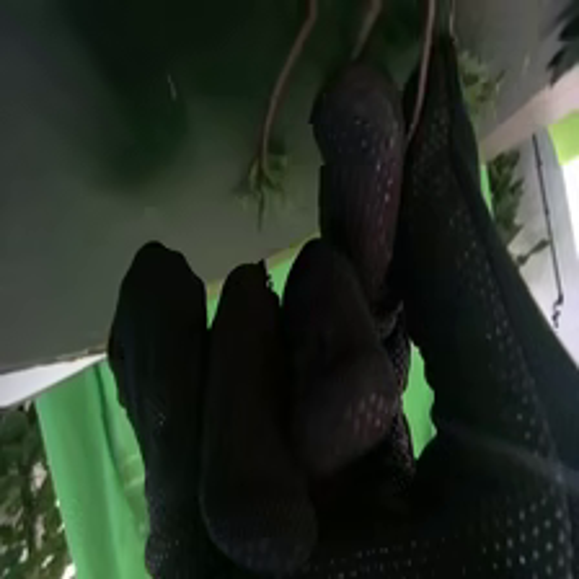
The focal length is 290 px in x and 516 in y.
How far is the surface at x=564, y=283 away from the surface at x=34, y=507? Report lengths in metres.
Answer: roughly 4.23 metres
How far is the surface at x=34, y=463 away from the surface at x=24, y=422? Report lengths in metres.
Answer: roughly 0.21 metres
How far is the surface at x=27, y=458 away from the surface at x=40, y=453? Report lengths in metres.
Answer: roughly 0.08 metres
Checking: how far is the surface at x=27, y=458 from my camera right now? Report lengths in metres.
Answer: roughly 2.33 metres
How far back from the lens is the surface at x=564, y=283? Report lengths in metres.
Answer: roughly 2.13 metres
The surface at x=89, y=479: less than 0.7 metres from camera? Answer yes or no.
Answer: no
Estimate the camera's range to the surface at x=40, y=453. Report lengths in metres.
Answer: roughly 2.37 metres
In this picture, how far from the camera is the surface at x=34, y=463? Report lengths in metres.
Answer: roughly 2.35 metres
